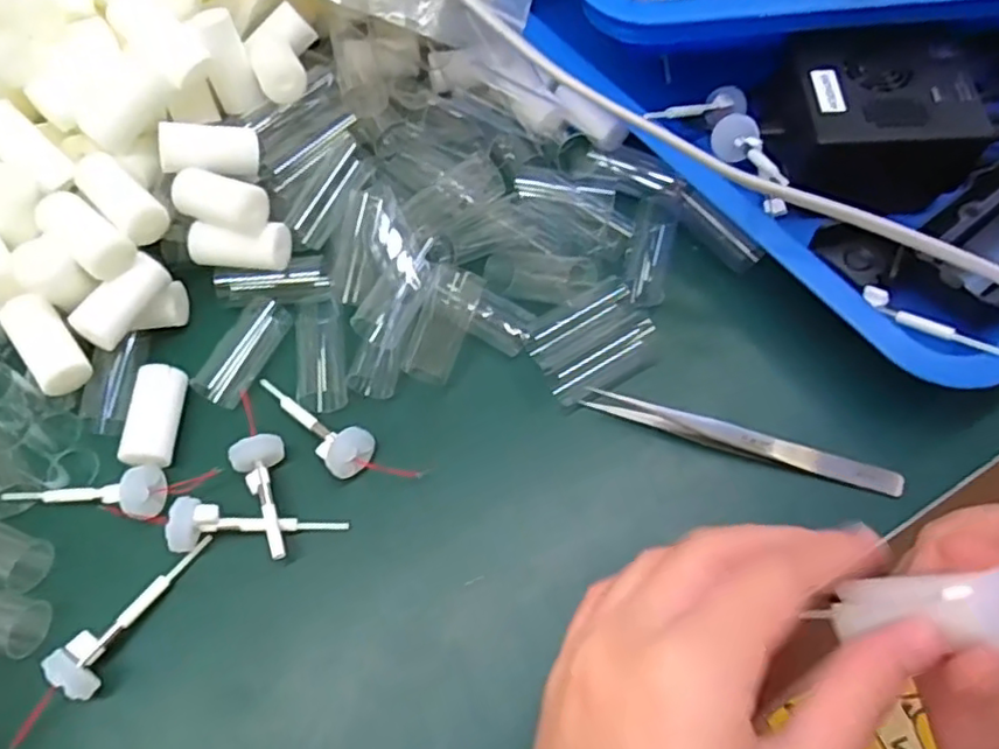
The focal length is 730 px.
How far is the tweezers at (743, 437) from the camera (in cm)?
29.9
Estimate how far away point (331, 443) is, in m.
0.296
